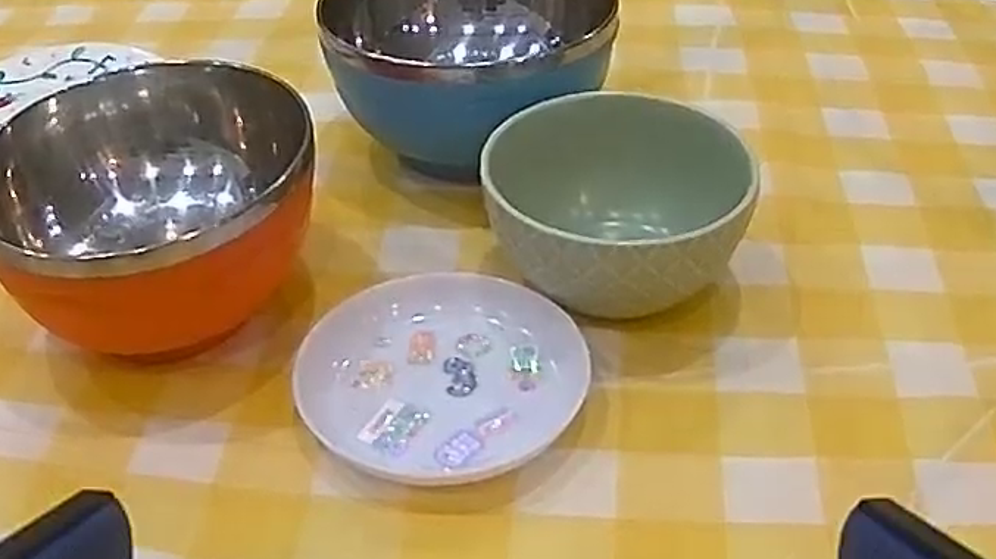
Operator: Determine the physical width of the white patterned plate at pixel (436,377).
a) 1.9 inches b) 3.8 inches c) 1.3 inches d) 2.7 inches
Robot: b) 3.8 inches
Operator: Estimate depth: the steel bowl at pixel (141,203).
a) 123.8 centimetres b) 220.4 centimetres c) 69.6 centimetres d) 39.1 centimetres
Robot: d) 39.1 centimetres
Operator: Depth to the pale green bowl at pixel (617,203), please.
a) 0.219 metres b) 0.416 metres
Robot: b) 0.416 metres
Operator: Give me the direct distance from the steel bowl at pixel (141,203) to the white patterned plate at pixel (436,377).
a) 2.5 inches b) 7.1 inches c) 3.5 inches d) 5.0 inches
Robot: d) 5.0 inches
